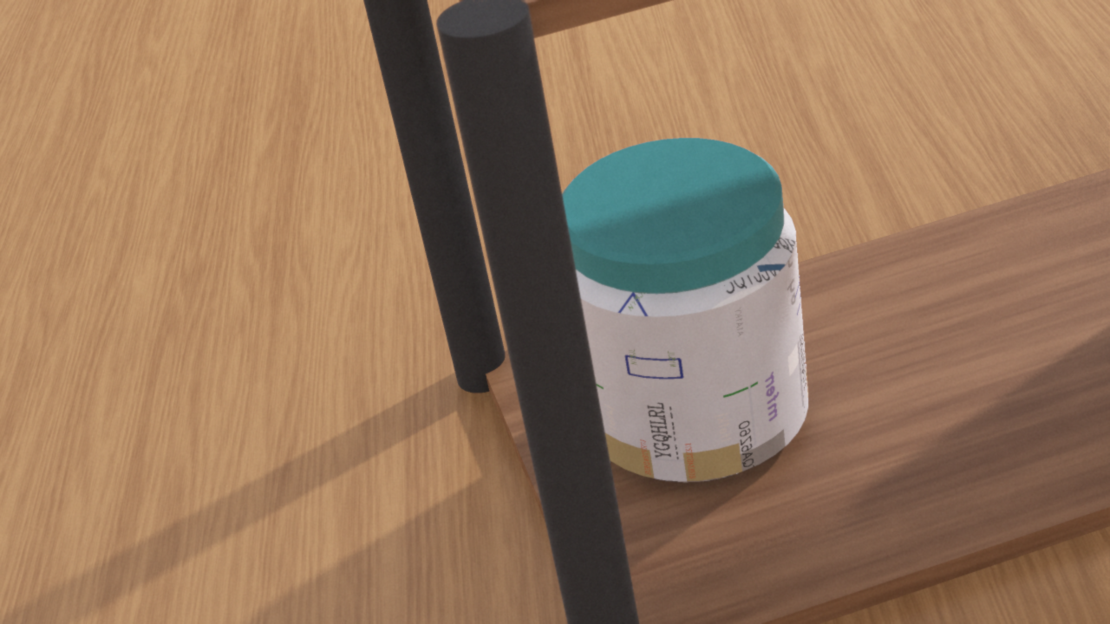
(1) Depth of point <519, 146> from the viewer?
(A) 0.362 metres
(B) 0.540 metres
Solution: A
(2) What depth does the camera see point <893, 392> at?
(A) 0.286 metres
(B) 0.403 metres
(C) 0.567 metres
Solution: C
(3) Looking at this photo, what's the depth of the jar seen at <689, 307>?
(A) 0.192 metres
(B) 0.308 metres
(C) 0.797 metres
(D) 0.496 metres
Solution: D
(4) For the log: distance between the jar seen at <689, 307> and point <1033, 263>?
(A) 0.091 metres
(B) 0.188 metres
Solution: B
